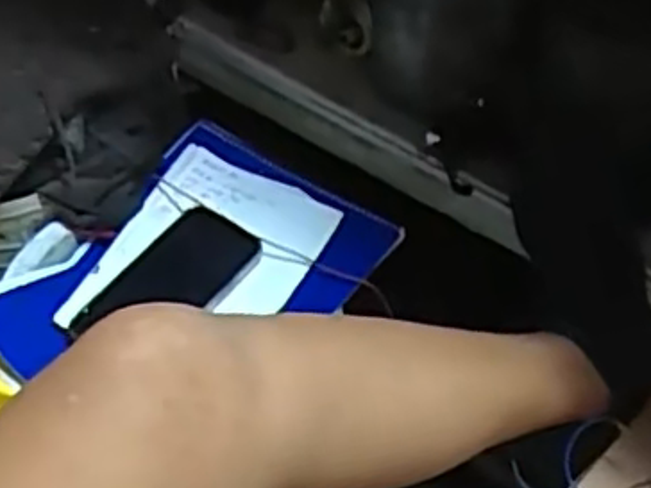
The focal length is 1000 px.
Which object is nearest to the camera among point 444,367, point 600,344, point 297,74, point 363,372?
point 363,372

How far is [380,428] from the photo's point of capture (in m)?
0.527

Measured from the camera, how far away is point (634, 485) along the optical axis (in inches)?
27.24

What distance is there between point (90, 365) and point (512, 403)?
0.297 meters

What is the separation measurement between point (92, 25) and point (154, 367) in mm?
601

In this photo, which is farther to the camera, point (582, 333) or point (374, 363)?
point (582, 333)

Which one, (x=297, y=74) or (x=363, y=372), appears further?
(x=297, y=74)

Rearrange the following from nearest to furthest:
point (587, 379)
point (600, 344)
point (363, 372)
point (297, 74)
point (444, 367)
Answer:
point (363, 372)
point (444, 367)
point (587, 379)
point (600, 344)
point (297, 74)

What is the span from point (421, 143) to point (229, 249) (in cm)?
18.3

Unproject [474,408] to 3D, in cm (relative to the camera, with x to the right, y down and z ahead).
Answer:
(8.9, 9.9, 59.6)

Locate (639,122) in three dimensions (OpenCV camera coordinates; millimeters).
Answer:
(232, -90, 752)

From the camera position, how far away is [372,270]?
0.837 metres

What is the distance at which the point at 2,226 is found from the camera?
0.866 metres

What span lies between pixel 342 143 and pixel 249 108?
10.5 centimetres

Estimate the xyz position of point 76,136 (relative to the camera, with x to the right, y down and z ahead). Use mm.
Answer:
(-214, -92, 854)

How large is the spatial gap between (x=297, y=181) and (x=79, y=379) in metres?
0.479

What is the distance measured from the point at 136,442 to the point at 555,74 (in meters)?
0.483

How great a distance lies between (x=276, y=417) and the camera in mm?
471

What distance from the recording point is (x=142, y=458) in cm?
41.7

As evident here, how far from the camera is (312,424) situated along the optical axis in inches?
19.25

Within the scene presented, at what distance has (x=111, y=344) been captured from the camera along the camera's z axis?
439mm

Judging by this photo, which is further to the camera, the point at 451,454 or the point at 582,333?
the point at 582,333

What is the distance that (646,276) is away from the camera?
0.772 meters
